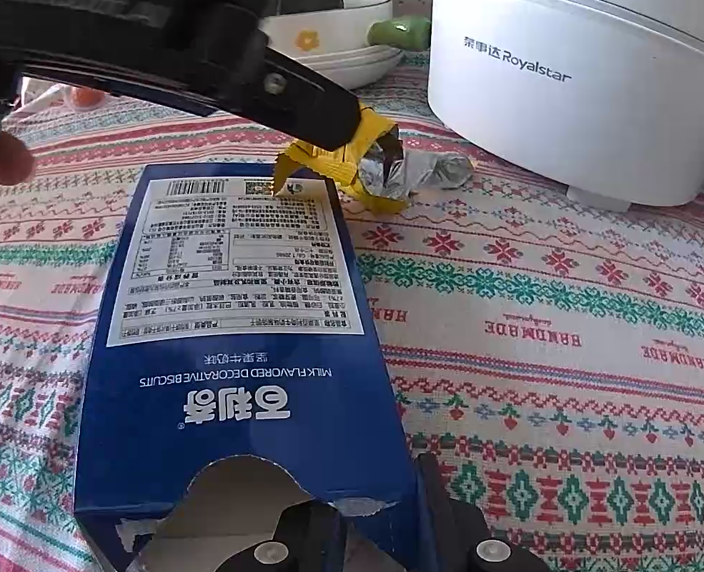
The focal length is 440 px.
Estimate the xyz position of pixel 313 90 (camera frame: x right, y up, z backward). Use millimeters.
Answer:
(-11, 54, -112)

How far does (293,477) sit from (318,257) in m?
0.080

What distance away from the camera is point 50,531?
10.5cm

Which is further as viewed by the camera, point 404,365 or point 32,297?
point 32,297

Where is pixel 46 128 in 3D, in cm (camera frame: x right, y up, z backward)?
(-33.5, 18.9, -37.9)

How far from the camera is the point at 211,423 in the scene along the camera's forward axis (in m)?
0.098

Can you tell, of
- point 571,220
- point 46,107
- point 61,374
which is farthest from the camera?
point 46,107

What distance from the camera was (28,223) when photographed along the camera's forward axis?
0.800 ft

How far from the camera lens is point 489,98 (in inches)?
8.81

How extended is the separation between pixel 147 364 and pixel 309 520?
6.1cm

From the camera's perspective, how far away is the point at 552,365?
15.0cm

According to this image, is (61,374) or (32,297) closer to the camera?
(61,374)

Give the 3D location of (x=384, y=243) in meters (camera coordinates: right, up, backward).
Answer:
(0.015, 0.020, -0.201)

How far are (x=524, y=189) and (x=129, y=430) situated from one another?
0.756 ft

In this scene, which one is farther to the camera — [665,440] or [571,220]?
[571,220]

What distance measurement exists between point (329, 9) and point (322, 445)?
334mm

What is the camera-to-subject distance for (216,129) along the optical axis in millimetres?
302

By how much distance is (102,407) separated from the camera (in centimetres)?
9.6

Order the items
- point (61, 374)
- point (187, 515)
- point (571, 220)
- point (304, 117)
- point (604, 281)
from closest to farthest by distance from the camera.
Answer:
point (187, 515), point (304, 117), point (61, 374), point (604, 281), point (571, 220)

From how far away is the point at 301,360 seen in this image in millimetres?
116

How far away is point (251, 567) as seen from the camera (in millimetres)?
65

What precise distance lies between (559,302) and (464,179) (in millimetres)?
99

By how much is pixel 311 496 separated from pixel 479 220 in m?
0.166
